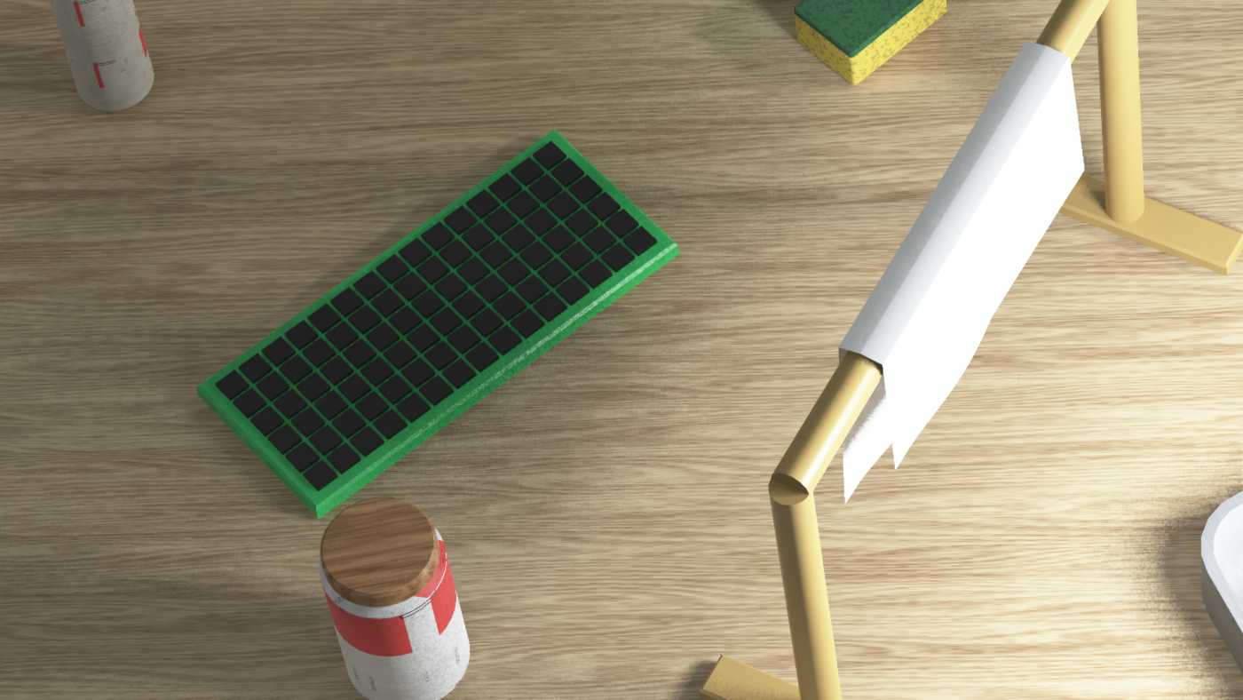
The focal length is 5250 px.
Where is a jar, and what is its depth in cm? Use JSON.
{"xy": [393, 601], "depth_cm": 317.0}
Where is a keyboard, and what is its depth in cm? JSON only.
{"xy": [437, 322], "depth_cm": 341.6}
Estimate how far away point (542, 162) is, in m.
3.480
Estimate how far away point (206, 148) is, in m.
3.537
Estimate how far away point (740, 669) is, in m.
3.252
